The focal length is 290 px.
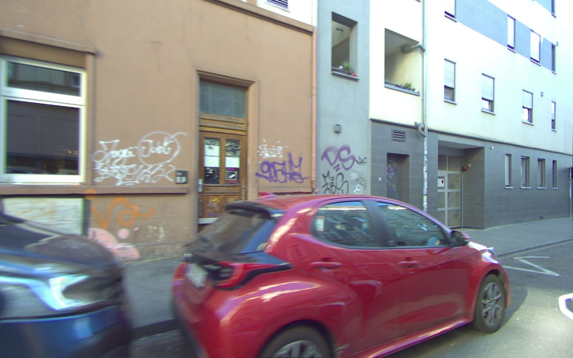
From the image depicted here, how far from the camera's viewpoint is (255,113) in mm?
6375

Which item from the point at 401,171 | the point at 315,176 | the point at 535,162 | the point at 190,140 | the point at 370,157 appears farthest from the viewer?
the point at 535,162

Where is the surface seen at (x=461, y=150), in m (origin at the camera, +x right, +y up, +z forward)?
(7.13, 1.22, 12.11)

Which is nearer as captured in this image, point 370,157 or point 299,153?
point 299,153

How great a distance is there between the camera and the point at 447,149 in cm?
1161

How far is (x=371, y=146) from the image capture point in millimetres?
8314

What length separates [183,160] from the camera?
5.70 m

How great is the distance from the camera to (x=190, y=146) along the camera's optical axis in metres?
5.72

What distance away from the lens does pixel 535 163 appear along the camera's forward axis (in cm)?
1455

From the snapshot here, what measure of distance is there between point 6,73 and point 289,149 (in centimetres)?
519

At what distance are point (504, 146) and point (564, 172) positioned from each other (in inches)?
273

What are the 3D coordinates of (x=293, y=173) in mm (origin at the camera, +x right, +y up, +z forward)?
(121, 172, 6952)

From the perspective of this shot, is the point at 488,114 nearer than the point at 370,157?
No

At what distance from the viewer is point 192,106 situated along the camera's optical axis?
5747 millimetres

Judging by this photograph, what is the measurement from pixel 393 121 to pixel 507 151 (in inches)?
293

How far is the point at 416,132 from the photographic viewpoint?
9331mm

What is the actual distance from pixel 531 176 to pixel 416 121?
29.2 feet

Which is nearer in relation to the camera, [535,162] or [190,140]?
[190,140]

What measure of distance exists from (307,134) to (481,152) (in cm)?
835

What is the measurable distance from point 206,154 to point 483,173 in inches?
428

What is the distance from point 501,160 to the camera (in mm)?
12498

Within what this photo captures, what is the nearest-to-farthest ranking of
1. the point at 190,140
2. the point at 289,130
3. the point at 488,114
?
the point at 190,140 < the point at 289,130 < the point at 488,114

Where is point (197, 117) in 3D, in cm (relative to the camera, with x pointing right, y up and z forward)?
(-185, 124, 595)
